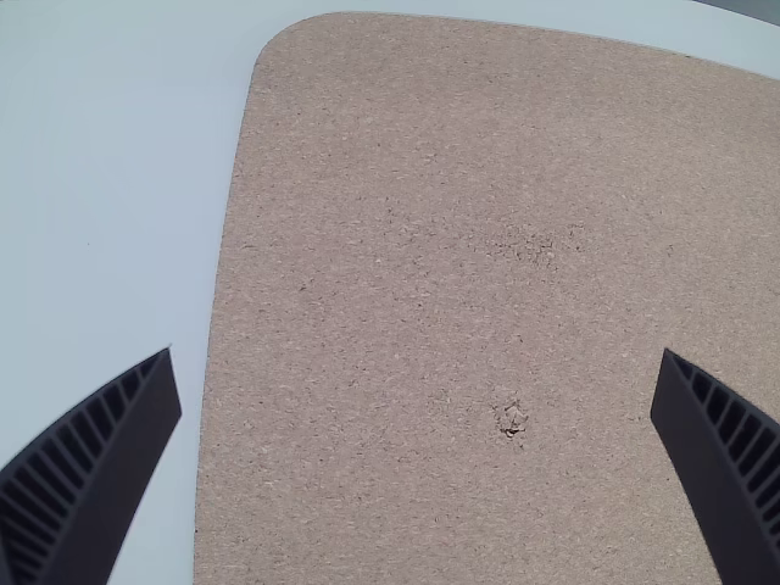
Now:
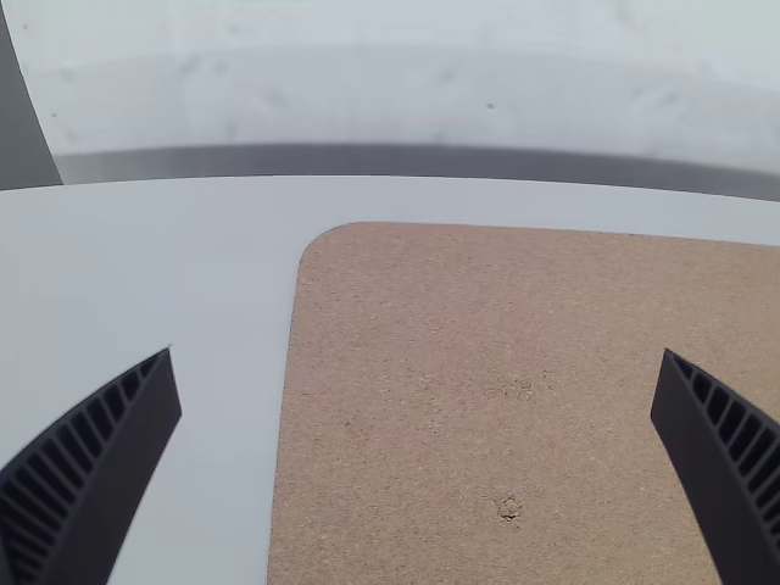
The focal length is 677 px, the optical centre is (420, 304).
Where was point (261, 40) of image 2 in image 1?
out of view
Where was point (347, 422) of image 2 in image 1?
[303, 286]
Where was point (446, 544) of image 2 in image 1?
[426, 465]
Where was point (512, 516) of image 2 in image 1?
[515, 430]
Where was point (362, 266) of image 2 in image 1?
[336, 68]
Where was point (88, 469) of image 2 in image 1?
on the gripper
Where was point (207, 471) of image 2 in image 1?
[125, 353]
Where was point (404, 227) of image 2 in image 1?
[394, 19]
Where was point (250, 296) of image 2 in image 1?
[188, 112]
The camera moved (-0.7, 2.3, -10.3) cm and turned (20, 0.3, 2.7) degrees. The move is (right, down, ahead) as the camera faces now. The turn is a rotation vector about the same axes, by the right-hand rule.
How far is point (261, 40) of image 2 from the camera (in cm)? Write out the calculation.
Same point in image 1: out of view, so can't triangulate
Depth ≈ 67.2 cm
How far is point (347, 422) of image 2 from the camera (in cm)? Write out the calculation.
Same point in image 1: (303, 286)
Lens distortion: small
Corrected for the turn = (303, 286) rotated by (-20, -0.3, -2.7) degrees = (298, 536)
Shift in y = 536 − 422 = 114 px
Pixels from centre = 536 − 304 = 232 px
Depth = (focal length × move down − pixels from centre × move ahead) / shift = (677 × 2.3 − 232 × (-10.3)) / 114 = (1557.1 − (-2389.6)) / 114 = 3946.7 / 114 = 34.6 cm
